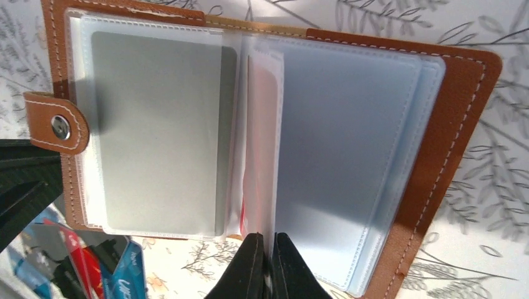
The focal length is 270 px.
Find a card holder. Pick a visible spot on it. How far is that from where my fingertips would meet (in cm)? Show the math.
Where the fingertips would meet: pixel (271, 247), depth ≈ 9.5 cm
Card holder: pixel (351, 108), depth ≈ 9.3 cm
Ahead = object depth - fingertip depth = 9.3 - 9.5 = -0.2 cm
Right of the fingertips ≈ 2.8 cm
Down from the fingertips ≈ -4.9 cm
Distance = sqrt(ahead^2 + right^2 + down^2) = sqrt((-0.2)^2 + 2.8^2 + (-4.9)^2) = 5.6 cm
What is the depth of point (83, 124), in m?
0.100
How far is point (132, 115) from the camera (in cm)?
10.6
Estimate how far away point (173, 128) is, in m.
0.106
